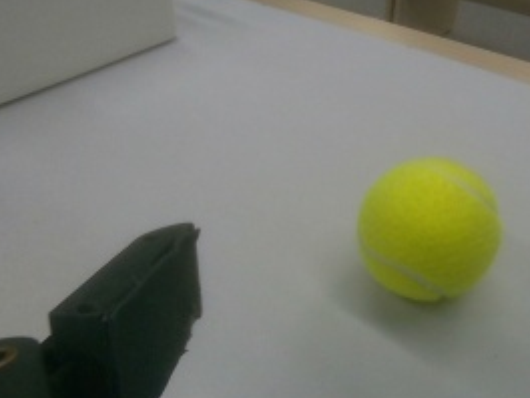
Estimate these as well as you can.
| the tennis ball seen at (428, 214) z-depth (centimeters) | 18.3 |
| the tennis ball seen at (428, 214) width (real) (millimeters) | 63 |
